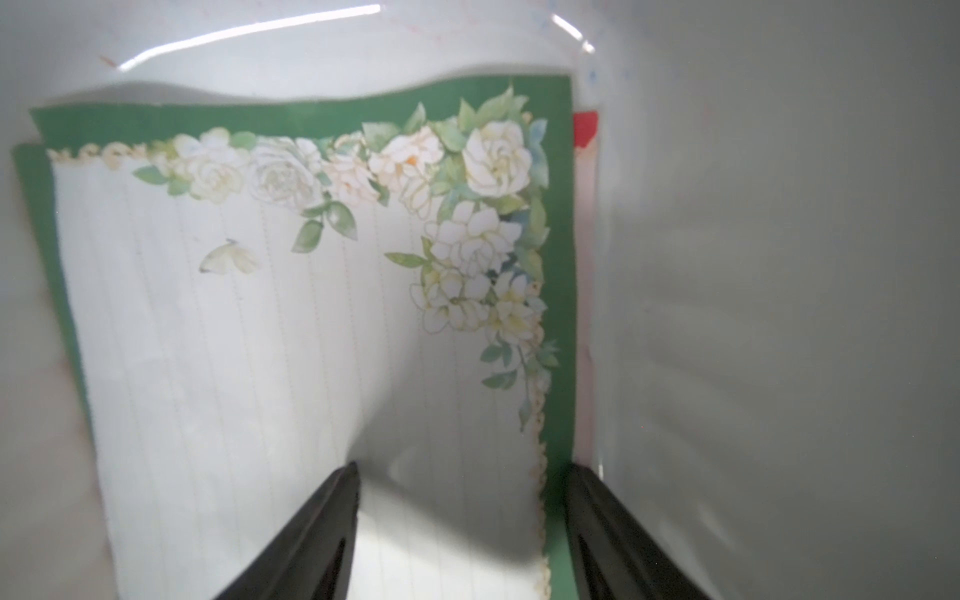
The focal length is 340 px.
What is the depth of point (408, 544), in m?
0.092
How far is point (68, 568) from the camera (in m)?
0.095
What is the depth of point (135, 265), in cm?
8.3
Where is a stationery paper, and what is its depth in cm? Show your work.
Position in the image: (318, 261)
Edges: (78, 347), (575, 336)
Size in pixels = √((575 - 78)² + (347 - 336)²) = 497 px
Actual size ≈ 13.0 cm
Distance = focal length × actual size / size in pixels = 340 × 13.0 / 497 = 8.9 cm
